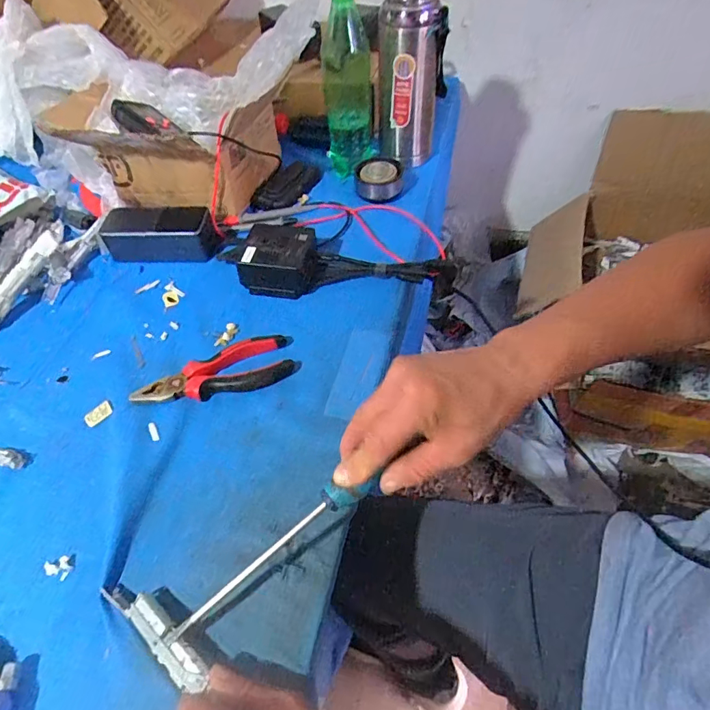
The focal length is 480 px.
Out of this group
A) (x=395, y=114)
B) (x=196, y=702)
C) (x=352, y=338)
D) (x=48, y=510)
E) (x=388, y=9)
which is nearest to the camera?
(x=196, y=702)

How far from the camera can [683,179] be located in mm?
926

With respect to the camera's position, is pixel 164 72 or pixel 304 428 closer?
pixel 304 428

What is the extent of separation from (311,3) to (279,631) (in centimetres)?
84.1

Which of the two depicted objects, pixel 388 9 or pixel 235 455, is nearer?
pixel 235 455

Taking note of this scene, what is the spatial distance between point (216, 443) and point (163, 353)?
0.129 metres

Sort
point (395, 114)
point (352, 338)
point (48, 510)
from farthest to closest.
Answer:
point (395, 114)
point (352, 338)
point (48, 510)

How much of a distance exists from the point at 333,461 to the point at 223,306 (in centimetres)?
23.3

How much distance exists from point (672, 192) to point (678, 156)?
0.069m

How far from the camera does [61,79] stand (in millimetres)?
624

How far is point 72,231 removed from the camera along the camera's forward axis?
2.080 feet

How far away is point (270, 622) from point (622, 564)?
0.295 m

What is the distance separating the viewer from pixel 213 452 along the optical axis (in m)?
0.430

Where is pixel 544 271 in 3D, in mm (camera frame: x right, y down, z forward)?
(414, -184, 1055)

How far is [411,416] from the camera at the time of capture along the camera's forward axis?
11.69 inches

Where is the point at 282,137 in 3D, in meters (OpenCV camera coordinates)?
(-0.106, -0.319, 0.684)

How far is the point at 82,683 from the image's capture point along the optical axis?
330 mm

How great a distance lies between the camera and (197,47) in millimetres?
756

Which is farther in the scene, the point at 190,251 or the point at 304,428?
the point at 190,251

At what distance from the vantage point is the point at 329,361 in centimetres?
49.3

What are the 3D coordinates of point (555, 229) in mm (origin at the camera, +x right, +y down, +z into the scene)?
(414, -262, 996)

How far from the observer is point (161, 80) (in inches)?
26.61

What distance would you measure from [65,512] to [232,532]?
0.490ft
